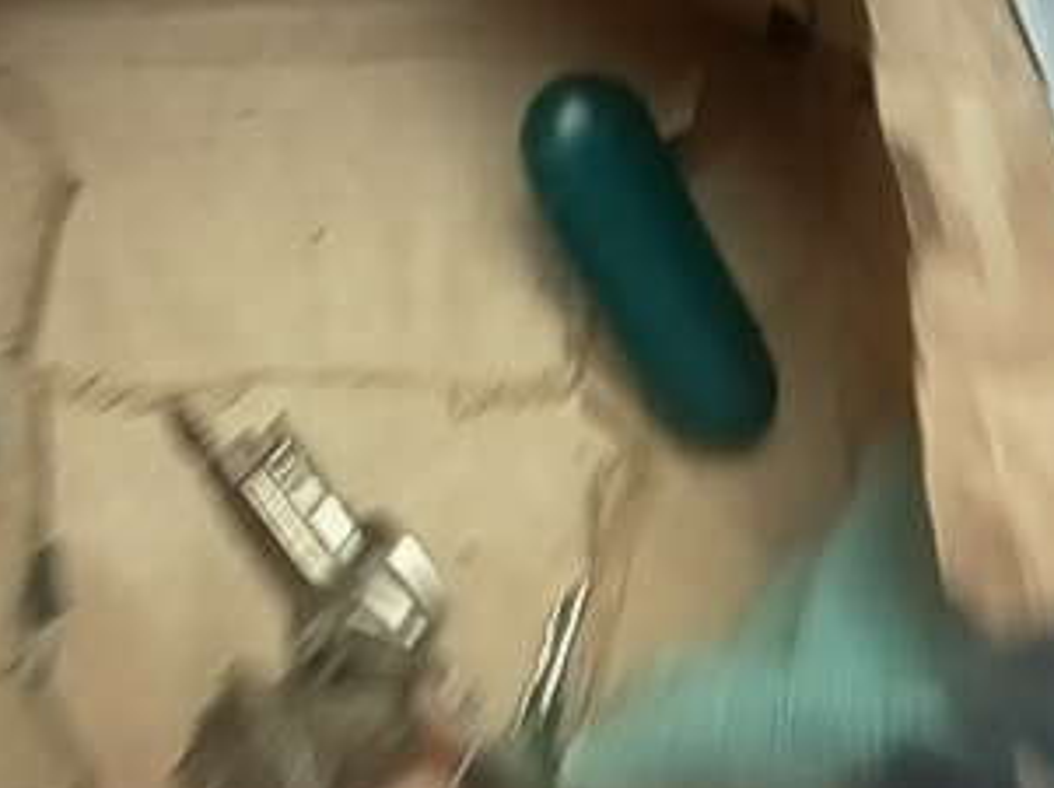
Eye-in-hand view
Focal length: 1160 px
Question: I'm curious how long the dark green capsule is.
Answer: 74 millimetres

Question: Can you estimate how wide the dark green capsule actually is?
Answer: 24 millimetres

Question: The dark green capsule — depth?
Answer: 205 millimetres

